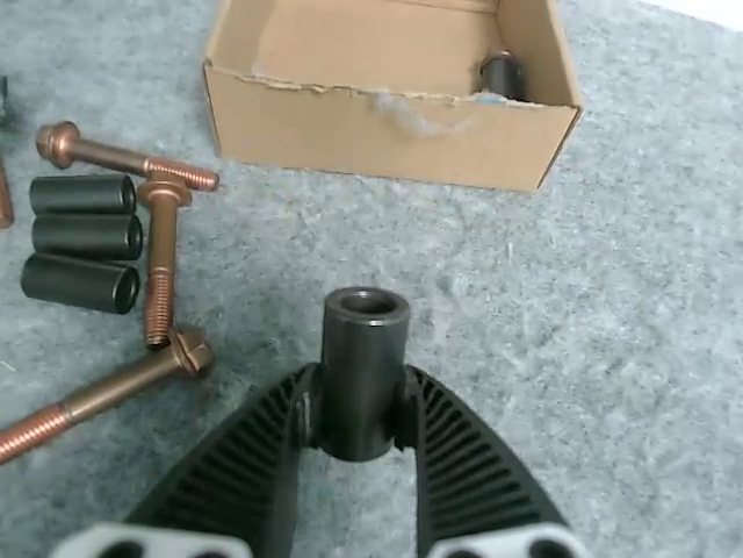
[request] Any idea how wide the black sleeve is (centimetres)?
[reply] 1.8
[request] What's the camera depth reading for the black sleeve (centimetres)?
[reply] 11.5
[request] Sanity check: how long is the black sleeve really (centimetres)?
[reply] 4.2
